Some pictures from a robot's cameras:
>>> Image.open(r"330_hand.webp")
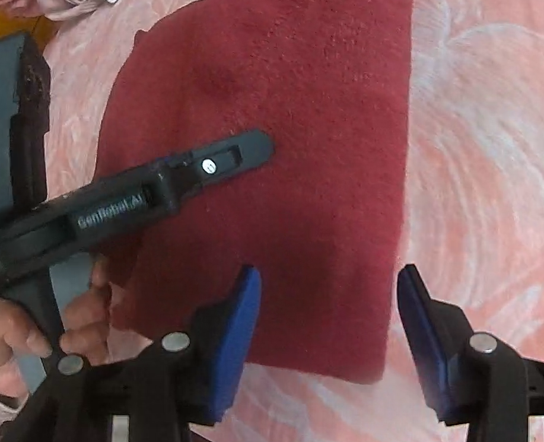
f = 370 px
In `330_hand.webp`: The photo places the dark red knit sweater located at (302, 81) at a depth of 18.1 cm.
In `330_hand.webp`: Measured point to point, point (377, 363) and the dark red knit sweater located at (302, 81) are 15.0 cm apart.
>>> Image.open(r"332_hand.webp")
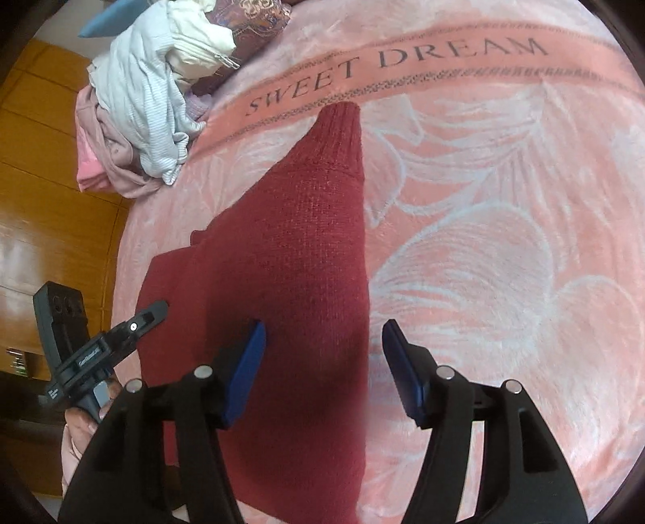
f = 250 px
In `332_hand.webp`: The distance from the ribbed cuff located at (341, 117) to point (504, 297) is 16.0 cm.
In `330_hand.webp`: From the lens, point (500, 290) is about 16.0 cm away.
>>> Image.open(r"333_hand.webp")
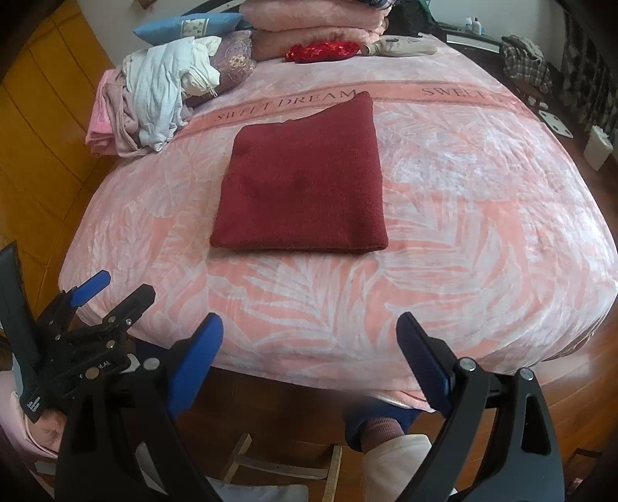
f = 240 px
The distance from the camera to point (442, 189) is 30.4 cm.
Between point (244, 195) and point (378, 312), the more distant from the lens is point (244, 195).
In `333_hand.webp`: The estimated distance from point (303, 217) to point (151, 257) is 32.6 cm.
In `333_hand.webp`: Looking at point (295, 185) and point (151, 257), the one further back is point (151, 257).
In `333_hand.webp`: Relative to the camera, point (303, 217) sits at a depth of 28.9 cm.
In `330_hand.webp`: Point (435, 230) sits 18.5 cm from the camera.
